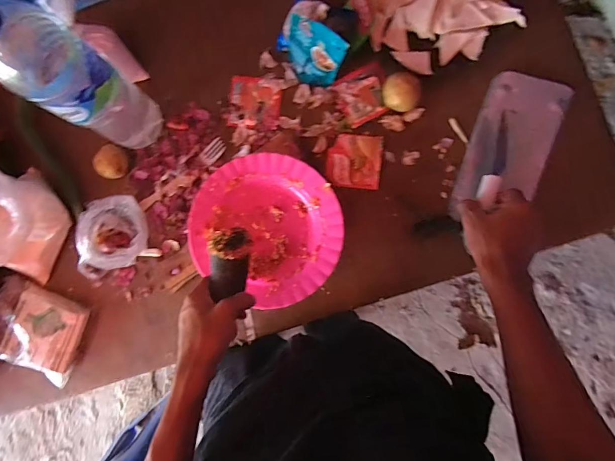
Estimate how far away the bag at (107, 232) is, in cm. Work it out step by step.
Endpoints: (99, 198), (99, 278)
Real span ≈ 11.7 cm
Apparent span = 278 − 198 = 80 px
Focal length ≈ 390 px
Depth = focal length × real span / apparent span = 390 × 11.7 / 80 = 57.0 cm
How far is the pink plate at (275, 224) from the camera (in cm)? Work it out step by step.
Endpoints: (265, 152), (265, 310)
Real span ≈ 23.5 cm
Apparent span = 310 − 152 = 158 px
Depth = focal length × real span / apparent span = 390 × 23.5 / 158 = 58.0 cm
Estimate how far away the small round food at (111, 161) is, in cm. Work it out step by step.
Endpoints: (92, 161), (130, 161)
Real span ≈ 6.0 cm
Apparent span = 130 − 92 = 38 px
Depth = focal length × real span / apparent span = 390 × 6.0 / 38 = 61.6 cm
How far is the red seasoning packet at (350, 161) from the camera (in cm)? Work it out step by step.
Endpoints: (325, 162), (381, 162)
Real span ≈ 8.4 cm
Apparent span = 381 − 325 = 56 px
Depth = focal length × real span / apparent span = 390 × 8.4 / 56 = 58.5 cm
